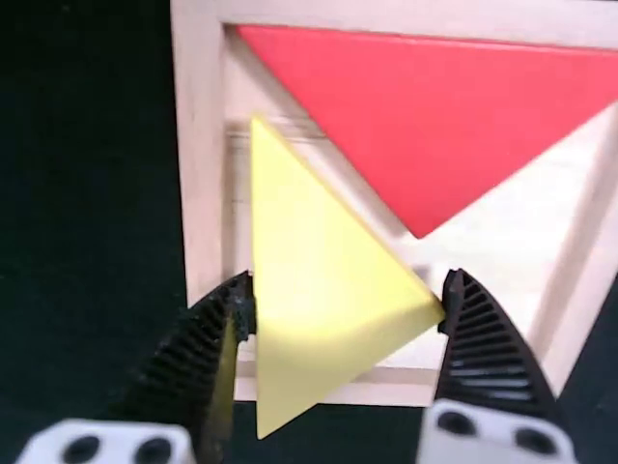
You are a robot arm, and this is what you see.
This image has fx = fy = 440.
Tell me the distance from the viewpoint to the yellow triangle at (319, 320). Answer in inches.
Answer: 4.8
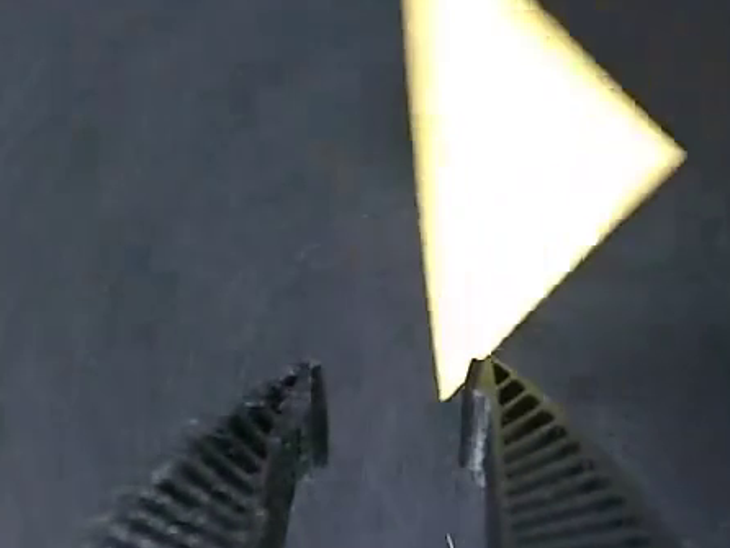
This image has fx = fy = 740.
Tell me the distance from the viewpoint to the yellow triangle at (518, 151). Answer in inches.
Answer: 6.2
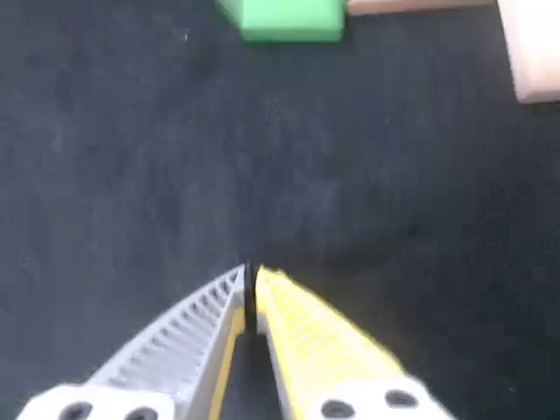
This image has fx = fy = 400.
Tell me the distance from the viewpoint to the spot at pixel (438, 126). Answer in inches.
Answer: 5.1
